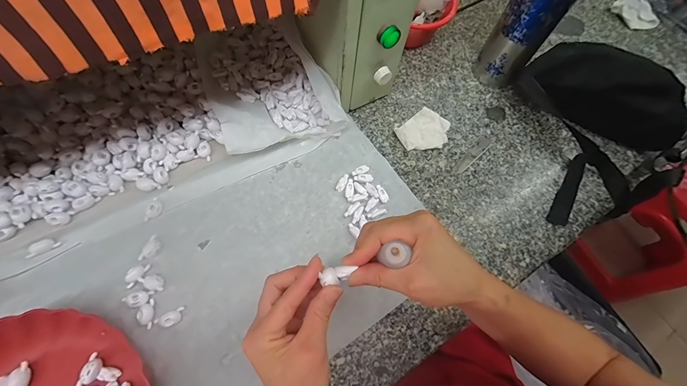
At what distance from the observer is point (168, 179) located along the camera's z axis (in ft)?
1.38

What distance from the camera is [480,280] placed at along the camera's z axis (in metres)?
0.24

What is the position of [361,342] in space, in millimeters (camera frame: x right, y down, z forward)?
(23, 189, 377)

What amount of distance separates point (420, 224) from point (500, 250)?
0.27 metres

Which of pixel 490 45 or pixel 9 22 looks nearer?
pixel 9 22

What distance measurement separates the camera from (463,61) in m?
0.58

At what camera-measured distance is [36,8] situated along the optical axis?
198 millimetres

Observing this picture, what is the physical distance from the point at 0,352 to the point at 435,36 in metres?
0.80

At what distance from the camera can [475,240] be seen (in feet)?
1.45

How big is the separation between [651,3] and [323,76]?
815mm

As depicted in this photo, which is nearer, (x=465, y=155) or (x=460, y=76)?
(x=465, y=155)

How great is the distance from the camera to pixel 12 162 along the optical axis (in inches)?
15.44

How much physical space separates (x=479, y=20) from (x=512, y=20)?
20.1 cm

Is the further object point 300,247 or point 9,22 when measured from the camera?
point 300,247

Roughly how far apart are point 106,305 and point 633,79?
80.5 centimetres

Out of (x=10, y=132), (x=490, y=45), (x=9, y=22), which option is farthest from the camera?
(x=490, y=45)

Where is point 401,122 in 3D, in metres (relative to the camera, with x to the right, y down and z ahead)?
(0.100, -0.121, 0.515)

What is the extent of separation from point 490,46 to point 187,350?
648 mm

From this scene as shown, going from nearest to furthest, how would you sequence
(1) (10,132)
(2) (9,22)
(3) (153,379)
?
(2) (9,22) → (3) (153,379) → (1) (10,132)

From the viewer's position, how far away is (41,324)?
13.19 inches

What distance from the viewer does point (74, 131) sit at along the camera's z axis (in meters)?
0.42

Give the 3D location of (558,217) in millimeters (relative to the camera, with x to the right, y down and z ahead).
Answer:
(334, 38, 463)

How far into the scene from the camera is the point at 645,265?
1264 millimetres
